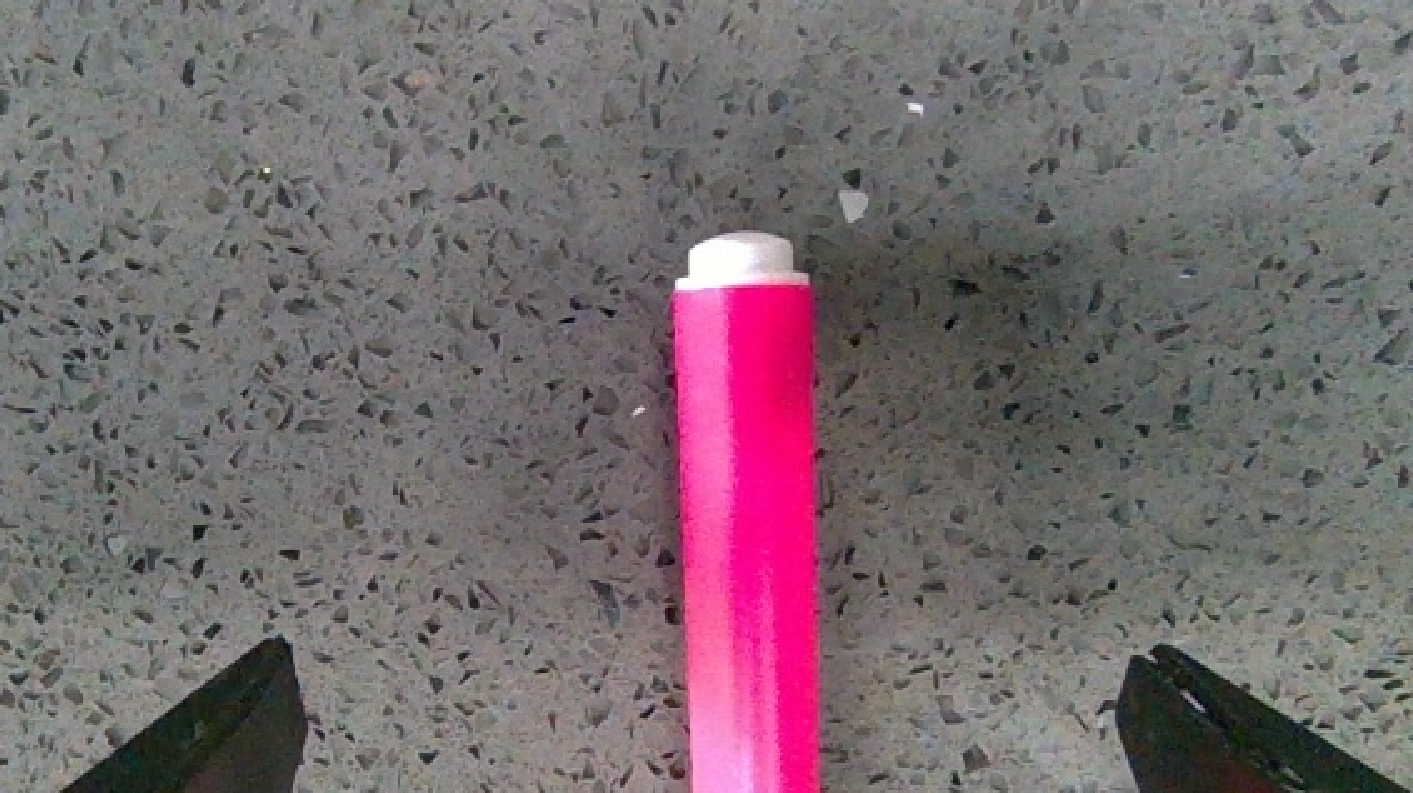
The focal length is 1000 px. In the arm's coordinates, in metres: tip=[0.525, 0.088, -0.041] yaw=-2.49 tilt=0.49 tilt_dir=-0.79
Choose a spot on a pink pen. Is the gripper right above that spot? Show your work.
Pink pen: pixel (744, 301)
Where the gripper would land: (690, 642)
Gap right in the picture ~ 0.005 m
Gap up in the picture ~ 0.038 m
Picture right, in the arm's axes = (cos(yaw), sin(yaw)) = (cos(-2.49), sin(-2.49)) = (-0.795, -0.606)
Picture up, in the arm's axes = (-sin(yaw), cos(yaw)) = (0.606, -0.795)
Move = gap right * picture right + gap up * picture up = 0.005 * (-0.795, -0.606) + 0.038 * (0.606, -0.795) = (0.019, -0.033) m
New position = tip + move = (0.525, 0.088) + (0.019, -0.033) = (0.544, 0.055) m
Length of the move = sqrt(0.019**2 + (-0.033)**2) = 0.038 m
Lined up (within 0.02 m)? 0.038 >= 0.02, so no
